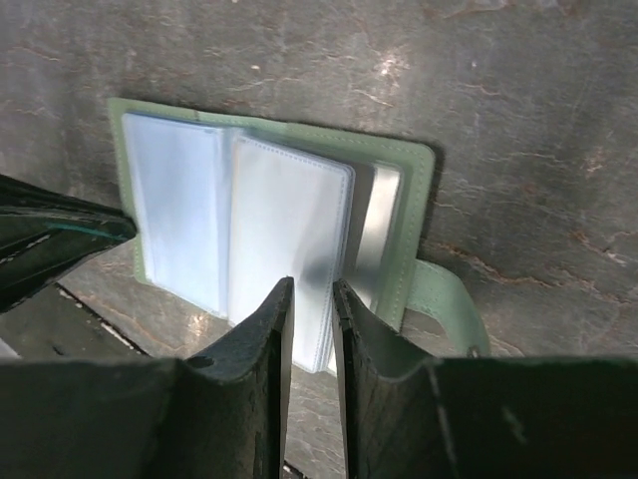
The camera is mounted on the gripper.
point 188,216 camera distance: 188 mm
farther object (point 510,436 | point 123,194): point 123,194
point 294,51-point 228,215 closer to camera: point 294,51
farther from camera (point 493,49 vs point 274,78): point 274,78
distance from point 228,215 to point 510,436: 157 mm
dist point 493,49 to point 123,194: 195 mm
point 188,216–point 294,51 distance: 90 mm
